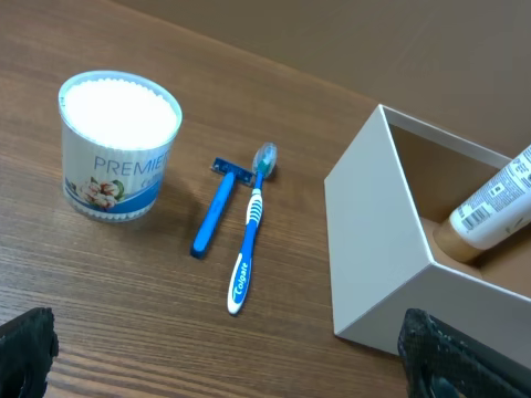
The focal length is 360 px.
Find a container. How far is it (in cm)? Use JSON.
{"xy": [112, 176], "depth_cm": 23.7}
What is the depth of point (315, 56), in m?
0.575
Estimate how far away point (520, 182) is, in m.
0.317
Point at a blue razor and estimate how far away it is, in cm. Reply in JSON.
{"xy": [225, 167], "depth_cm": 35.0}
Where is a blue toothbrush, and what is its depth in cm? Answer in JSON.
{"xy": [267, 155], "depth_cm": 36.2}
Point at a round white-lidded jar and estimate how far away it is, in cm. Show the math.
Position in the image: (120, 111)
Edge pixels: (120, 72), (120, 220)
Span in pixels = 220 - 72 = 148 px
Physical span ≈ 10.8 cm
Depth = focal length × physical span / span in pixels = 360 × 10.8 / 148 = 26.3 cm
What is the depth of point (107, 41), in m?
0.454
